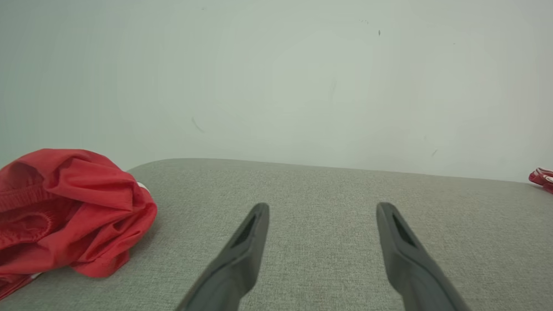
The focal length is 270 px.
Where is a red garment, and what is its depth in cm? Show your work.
Location: (49, 229)
Endpoints: (29, 153), (61, 267)
Span in pixels = sqrt((61 - 29)^2 + (267 - 153)^2) = 118 px
True span: about 9.3 cm
Distance from the camera = focal length * true span / span in pixels = 270 * 9.3 / 118 = 21.3 cm
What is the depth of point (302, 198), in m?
0.353
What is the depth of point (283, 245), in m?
0.270
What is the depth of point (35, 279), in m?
0.226
